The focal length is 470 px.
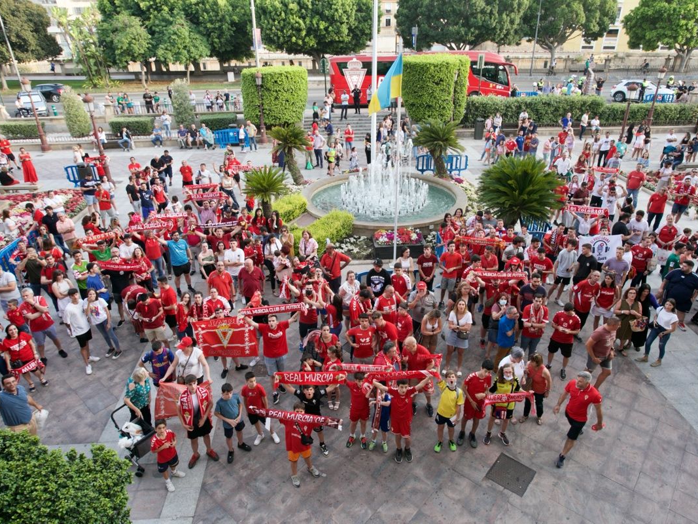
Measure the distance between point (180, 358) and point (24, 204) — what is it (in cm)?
1341

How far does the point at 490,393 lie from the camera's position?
21.6 feet

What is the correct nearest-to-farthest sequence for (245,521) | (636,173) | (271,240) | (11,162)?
1. (245,521)
2. (271,240)
3. (636,173)
4. (11,162)

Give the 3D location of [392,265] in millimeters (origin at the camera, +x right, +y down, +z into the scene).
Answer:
(1116, 94, 11976)

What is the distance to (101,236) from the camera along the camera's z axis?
11186 mm

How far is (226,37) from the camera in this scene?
46.8 metres

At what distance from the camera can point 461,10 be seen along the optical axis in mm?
43999

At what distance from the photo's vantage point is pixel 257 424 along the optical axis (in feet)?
22.8

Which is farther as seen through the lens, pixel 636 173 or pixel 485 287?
pixel 636 173

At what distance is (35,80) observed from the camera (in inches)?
2165

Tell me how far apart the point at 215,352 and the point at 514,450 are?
5.09m

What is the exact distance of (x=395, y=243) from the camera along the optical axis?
10.9 m

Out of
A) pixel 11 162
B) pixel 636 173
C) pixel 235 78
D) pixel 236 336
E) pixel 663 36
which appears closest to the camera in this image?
pixel 236 336

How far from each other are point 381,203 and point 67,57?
63701mm

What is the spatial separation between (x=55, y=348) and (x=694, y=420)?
1167 centimetres

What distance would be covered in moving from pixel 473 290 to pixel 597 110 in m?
23.8

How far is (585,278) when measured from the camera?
9476 millimetres

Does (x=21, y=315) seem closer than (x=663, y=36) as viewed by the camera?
Yes

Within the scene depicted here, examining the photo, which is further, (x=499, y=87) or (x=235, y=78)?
(x=235, y=78)

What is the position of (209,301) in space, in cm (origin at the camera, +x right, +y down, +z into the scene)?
(-243, 69, 827)

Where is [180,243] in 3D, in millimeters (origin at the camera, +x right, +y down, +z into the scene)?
(-3710, -396, 10457)

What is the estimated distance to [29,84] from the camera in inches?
1758

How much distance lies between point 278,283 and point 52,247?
508 centimetres
